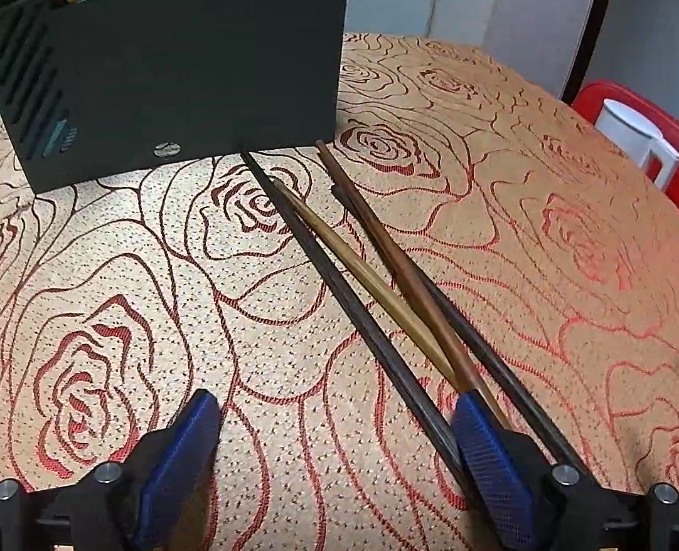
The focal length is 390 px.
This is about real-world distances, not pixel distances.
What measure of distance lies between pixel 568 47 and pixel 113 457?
1184mm

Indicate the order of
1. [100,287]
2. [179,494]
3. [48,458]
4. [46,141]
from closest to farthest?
[179,494]
[48,458]
[100,287]
[46,141]

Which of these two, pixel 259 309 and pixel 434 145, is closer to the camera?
pixel 259 309

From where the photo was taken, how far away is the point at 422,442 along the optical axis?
0.119 meters

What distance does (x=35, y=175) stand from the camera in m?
0.185

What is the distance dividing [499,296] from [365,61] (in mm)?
313

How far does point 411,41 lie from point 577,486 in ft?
1.761

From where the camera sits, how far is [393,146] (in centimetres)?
24.3

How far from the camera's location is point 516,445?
83 millimetres

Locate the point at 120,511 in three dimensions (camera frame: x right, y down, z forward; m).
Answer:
(-0.045, 0.047, 0.058)

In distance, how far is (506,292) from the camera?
0.167 m

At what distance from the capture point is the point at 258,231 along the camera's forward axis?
178 millimetres

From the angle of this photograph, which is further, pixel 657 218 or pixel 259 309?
pixel 657 218

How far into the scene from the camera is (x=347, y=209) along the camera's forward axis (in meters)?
0.194

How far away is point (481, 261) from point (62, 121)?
0.242 metres

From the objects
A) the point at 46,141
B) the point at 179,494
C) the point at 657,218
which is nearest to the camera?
the point at 179,494

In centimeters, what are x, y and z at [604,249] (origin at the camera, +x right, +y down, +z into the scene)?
(16.3, -1.8, 19.8)

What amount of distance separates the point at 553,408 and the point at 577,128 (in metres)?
0.332

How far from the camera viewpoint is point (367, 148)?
23.7 centimetres

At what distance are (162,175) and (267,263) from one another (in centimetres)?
10.0

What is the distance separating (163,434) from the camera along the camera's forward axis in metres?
0.086

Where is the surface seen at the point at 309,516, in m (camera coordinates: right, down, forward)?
(-0.009, 0.072, 0.100)

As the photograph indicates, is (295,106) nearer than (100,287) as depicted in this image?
No
